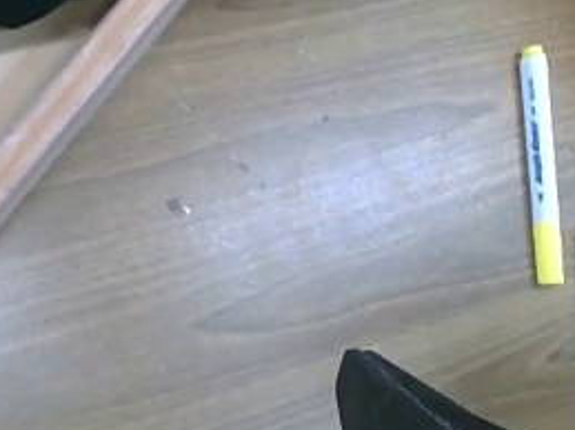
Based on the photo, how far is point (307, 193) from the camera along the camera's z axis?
428 mm

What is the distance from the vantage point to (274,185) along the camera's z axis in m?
0.423

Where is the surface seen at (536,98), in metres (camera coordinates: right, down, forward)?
(0.123, -0.058, 0.468)

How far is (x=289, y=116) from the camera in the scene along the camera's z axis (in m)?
0.432

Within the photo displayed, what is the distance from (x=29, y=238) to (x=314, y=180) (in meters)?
0.139

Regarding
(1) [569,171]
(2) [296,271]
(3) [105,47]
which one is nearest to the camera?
(3) [105,47]

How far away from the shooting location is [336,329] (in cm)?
41.9

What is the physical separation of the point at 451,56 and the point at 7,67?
0.224 m

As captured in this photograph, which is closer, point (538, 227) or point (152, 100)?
point (152, 100)

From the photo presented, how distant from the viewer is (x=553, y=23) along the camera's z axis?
0.490 metres

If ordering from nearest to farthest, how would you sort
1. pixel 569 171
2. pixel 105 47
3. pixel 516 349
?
pixel 105 47 < pixel 516 349 < pixel 569 171

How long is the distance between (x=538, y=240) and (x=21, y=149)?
0.262m

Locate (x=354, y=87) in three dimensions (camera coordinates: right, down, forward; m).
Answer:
(0.031, -0.063, 0.446)

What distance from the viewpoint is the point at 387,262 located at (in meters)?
0.434

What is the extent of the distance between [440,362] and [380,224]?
0.072 m

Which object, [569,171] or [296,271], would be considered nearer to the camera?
[296,271]

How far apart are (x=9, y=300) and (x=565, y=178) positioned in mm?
287

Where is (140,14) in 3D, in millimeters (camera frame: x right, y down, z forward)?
(-61, -84, 362)

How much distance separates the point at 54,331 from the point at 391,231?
0.170m

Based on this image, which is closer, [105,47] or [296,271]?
[105,47]

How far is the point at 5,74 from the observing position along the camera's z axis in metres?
0.385

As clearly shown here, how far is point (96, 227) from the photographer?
0.391 meters

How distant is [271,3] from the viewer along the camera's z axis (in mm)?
441
